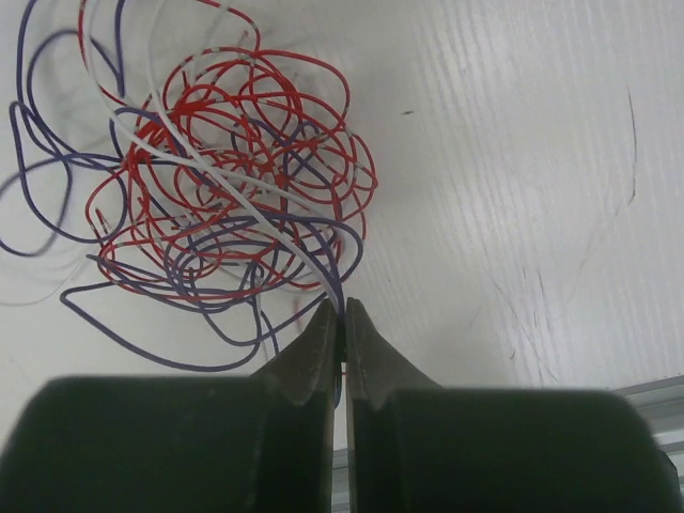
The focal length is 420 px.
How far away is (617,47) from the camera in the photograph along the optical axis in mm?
160

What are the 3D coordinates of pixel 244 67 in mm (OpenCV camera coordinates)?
(-42, -83, 176)

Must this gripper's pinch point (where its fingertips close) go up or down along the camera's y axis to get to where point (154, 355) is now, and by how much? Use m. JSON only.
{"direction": "down", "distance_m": 0.038}

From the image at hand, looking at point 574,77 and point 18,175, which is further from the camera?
point 18,175

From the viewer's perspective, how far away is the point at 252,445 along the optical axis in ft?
0.104

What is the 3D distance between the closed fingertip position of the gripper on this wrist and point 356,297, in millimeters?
70

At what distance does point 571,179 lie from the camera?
183 millimetres

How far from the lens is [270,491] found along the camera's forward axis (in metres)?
0.037

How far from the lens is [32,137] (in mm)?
199

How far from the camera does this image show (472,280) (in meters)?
0.208

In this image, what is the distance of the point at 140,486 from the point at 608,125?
8.00 inches

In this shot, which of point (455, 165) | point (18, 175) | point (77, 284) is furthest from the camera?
point (77, 284)

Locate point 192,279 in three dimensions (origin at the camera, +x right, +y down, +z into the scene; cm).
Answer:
(-7.9, 0.9, 21.9)

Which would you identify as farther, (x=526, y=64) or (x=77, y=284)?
(x=77, y=284)

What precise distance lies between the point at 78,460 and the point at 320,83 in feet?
0.563

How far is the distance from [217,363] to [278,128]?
0.142 metres

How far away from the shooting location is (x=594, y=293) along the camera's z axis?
8.06 inches

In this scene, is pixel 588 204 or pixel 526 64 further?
pixel 588 204

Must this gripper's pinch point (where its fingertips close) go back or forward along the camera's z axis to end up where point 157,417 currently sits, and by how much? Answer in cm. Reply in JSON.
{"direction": "back", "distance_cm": 11.7}

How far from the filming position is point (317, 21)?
167 mm

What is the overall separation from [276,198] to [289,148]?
24 mm

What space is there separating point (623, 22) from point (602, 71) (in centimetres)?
1.7

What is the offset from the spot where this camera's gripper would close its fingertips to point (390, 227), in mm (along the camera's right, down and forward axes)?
(24, -34, 51)

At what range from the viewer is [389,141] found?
0.602 feet

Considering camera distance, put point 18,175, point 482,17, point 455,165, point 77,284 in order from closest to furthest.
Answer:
point 482,17 < point 455,165 < point 18,175 < point 77,284

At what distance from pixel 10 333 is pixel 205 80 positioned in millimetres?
203

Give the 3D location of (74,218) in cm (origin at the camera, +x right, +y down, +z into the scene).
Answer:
(-14.0, -2.3, 21.5)
